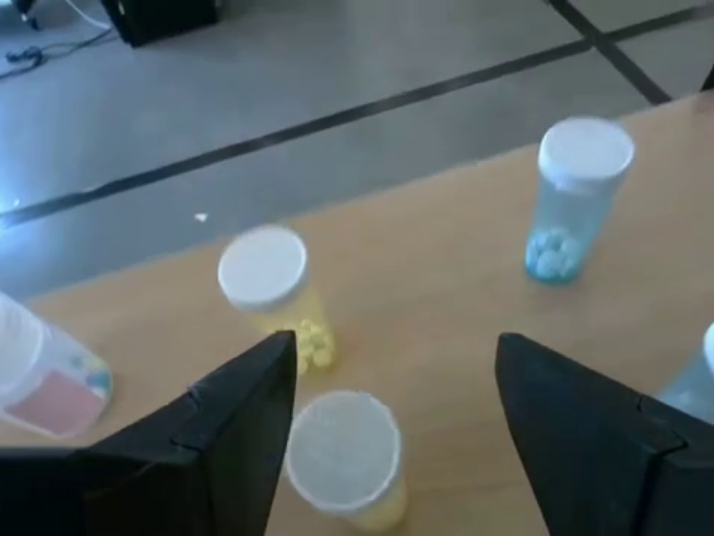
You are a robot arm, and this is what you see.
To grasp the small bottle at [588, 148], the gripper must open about 26 mm.
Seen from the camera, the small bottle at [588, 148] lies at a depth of 147 mm.
